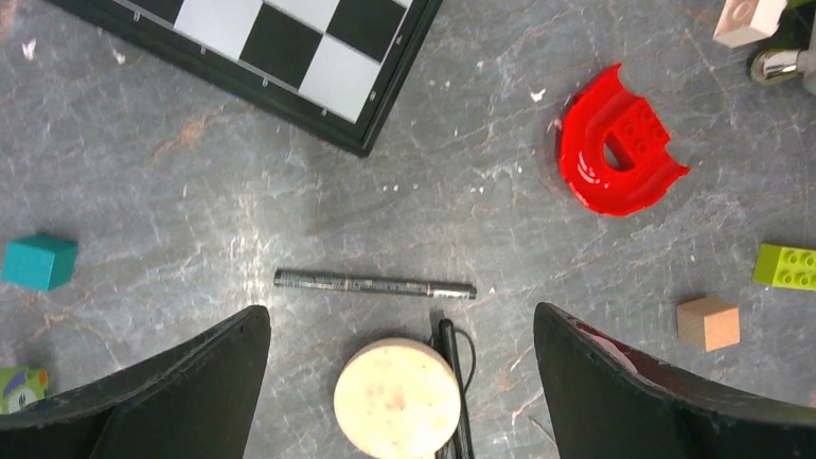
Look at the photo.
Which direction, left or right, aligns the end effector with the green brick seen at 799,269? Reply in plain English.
From what I can see, right.

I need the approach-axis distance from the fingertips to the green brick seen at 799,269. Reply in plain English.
137 mm along the approach axis.

